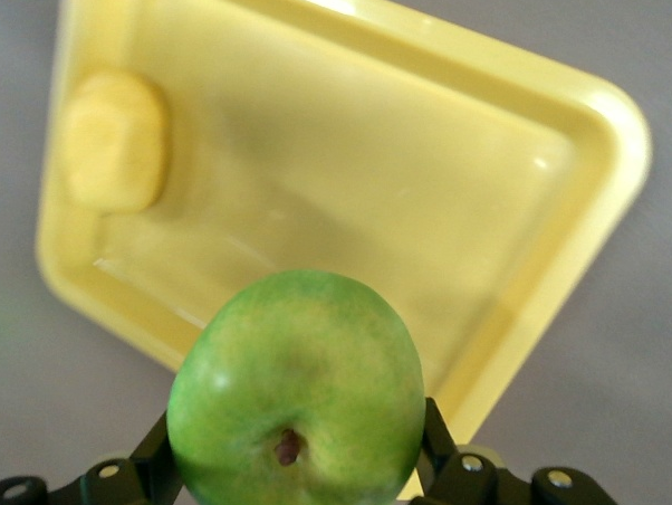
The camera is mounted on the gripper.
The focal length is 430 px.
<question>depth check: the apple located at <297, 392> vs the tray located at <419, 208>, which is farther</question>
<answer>the tray</answer>
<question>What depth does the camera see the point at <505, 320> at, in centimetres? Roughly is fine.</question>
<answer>23 centimetres</answer>
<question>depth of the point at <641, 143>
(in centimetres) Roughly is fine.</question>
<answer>18 centimetres</answer>
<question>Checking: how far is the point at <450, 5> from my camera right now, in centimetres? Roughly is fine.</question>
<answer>22 centimetres</answer>
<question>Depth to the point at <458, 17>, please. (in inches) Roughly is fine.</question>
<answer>9 inches</answer>
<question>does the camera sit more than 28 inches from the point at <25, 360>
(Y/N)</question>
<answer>N</answer>
